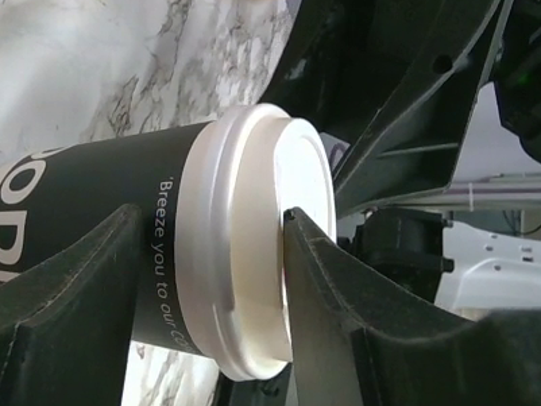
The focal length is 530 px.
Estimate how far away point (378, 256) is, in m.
0.45
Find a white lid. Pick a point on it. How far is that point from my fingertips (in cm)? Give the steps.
Where the fingertips would meet: pixel (210, 217), depth ≈ 14.9 cm
White lid: pixel (258, 163), depth ≈ 14.7 cm
Forward = object depth - fingertip depth = 14.7 - 14.9 = -0.2 cm
Right of the fingertips ≈ 1.3 cm
Down from the fingertips ≈ -1.5 cm
Distance = sqrt(forward^2 + right^2 + down^2) = sqrt((-0.2)^2 + 1.3^2 + (-1.5)^2) = 2.0 cm
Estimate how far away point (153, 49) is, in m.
0.32
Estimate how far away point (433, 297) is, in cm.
43.3
